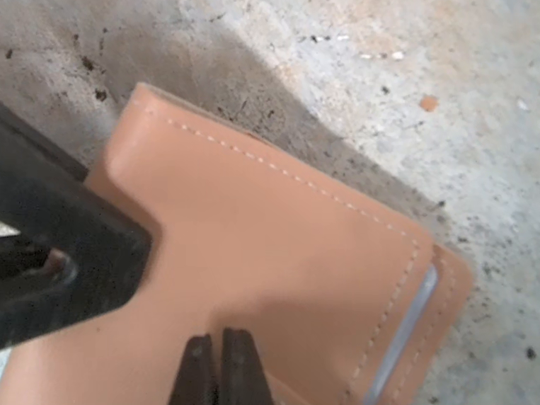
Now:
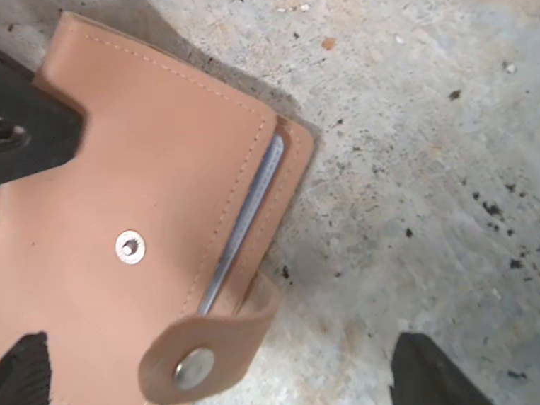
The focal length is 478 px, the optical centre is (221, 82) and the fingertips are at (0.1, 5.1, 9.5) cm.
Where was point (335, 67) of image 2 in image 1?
[437, 134]
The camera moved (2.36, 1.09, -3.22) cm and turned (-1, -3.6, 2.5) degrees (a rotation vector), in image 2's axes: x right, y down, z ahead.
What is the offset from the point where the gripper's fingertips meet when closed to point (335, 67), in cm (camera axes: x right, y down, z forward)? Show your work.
In image 1: (437, 134)
Lens distortion: small
Corrected for the turn = (437, 134) rotated by (1, 3.6, -2.5) degrees = (476, 117)
Shift in x = 476 − 335 = 141 px
Pixels from centre = 476 − 221 = 255 px
Depth = (focal length × move right − pixels from centre × move ahead) / shift = (478 × 2.36 − 255 × (-3.22)) / 141 = (1128.08 − (-821.1)) / 141 = 1949.18 / 141 = 13.8 cm
Right of the camera = (x − centre x) × depth / focal length = (335 − 221) × 13.8 / 478 = 3.3 cm
Down from the camera = (y − centre y) × depth / focal length = (67 − 82) × 13.8 / 478 = -0.4 cm
From the fingertips = (right, down, depth) − fingertips = (3.3, -0.4, 13.8) − (0.1, 5.1, 9.5) = (3.2, -5.5, 4.3) cm
Between the fingers? no
